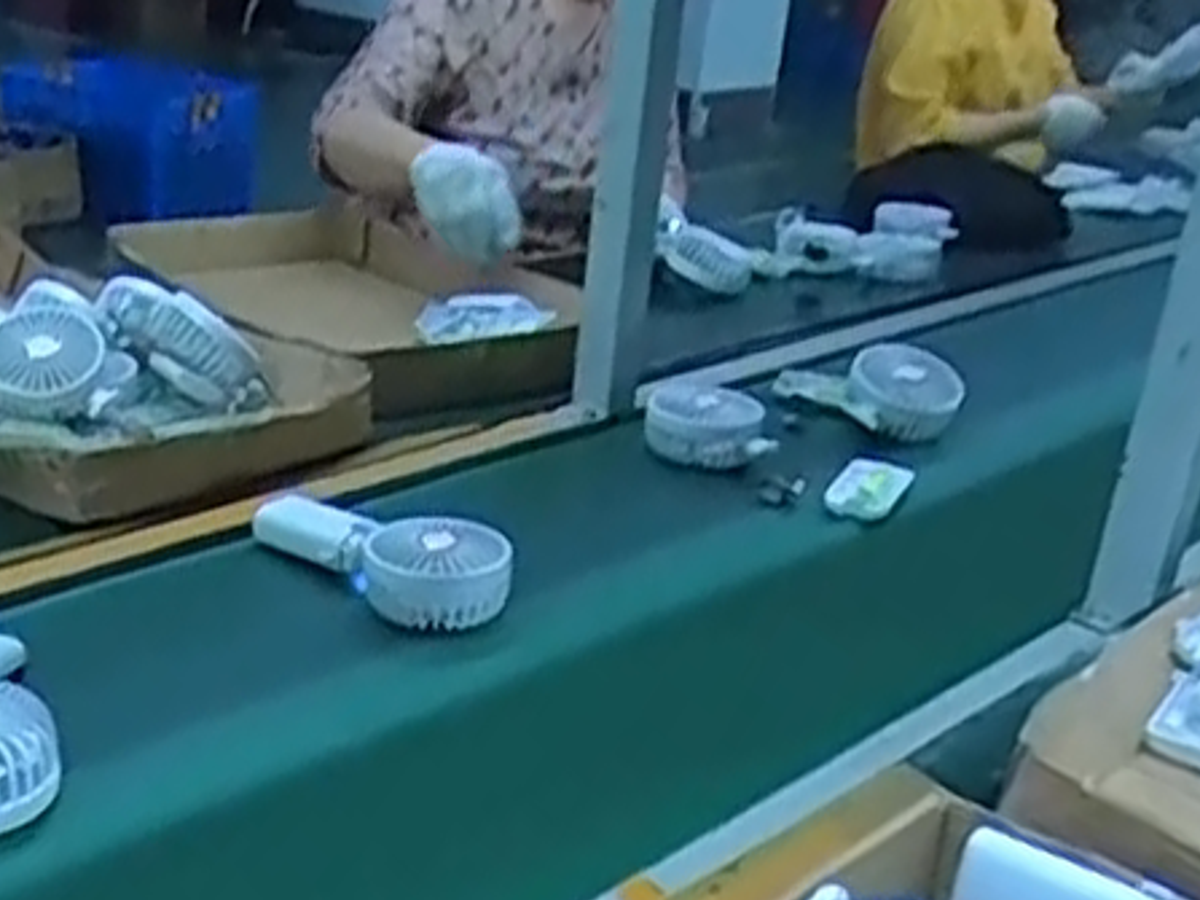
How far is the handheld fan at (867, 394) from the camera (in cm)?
133.9
